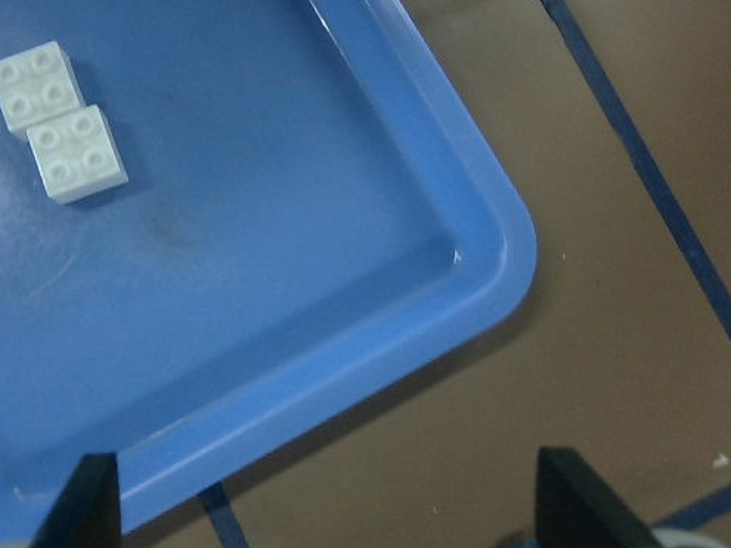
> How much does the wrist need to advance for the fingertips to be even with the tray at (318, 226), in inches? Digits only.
5.9
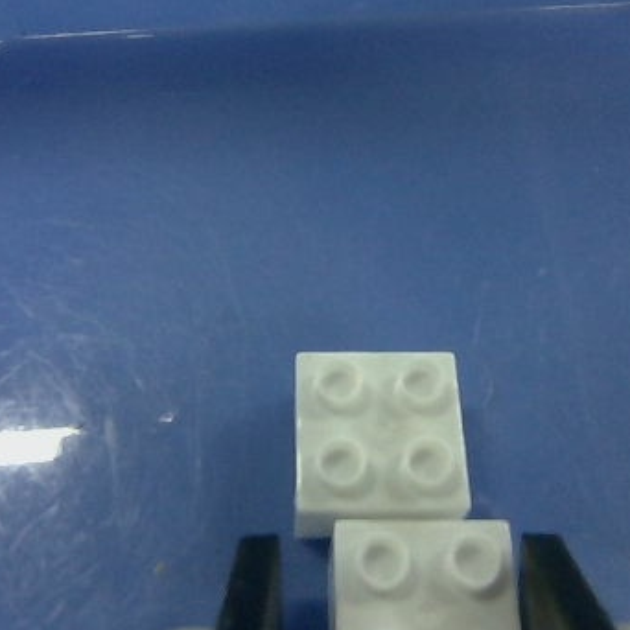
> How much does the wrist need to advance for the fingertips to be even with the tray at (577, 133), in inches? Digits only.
3.0
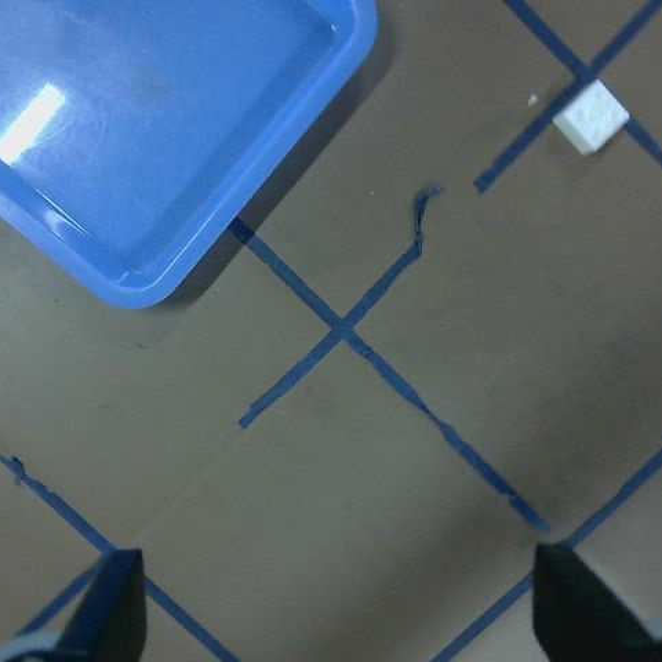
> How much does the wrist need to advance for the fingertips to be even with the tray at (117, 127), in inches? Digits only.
11.6
